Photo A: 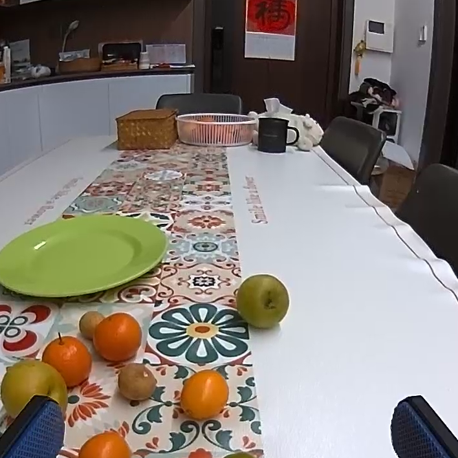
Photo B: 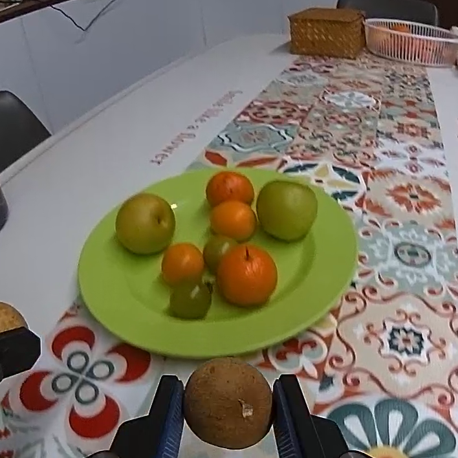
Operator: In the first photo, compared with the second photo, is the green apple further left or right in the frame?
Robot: Right.
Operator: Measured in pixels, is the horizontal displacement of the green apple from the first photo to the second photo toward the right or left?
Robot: Left.
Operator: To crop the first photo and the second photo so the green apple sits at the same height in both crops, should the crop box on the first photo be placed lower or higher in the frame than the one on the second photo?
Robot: Lower.
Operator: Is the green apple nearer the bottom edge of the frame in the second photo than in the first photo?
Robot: No.
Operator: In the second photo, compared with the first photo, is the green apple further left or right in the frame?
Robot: Left.
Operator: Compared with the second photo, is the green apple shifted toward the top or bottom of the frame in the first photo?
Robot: Bottom.
